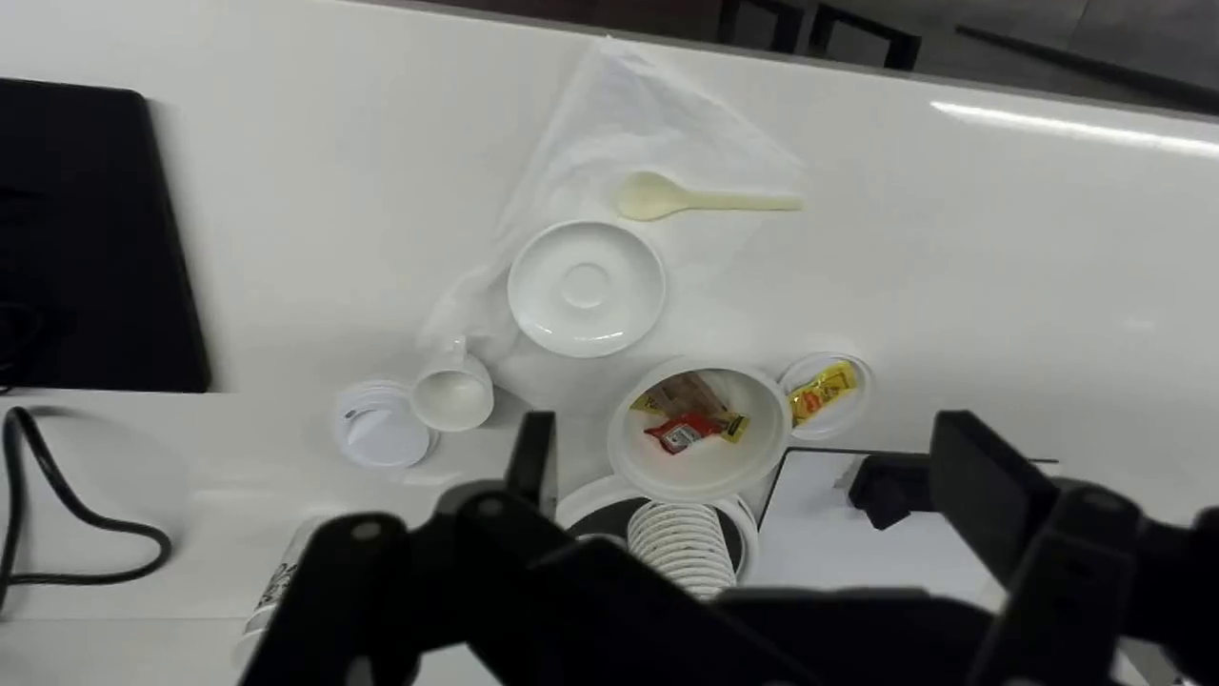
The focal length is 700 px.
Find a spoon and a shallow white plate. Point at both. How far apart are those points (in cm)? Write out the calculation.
Spoon: pixel (653, 196), depth ≈ 50.8 cm
Shallow white plate: pixel (586, 277), depth ≈ 53.5 cm
Gap in the image plane ≈ 7.5 cm
Depth gap = 53.5 - 50.8 = 2.7 cm
Total distance = √(gap in the image plane² + depth gap²) = √(7.5² + 2.7²) = 8.0 cm
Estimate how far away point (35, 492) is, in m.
0.603
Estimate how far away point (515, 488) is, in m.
0.125
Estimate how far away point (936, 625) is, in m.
0.091
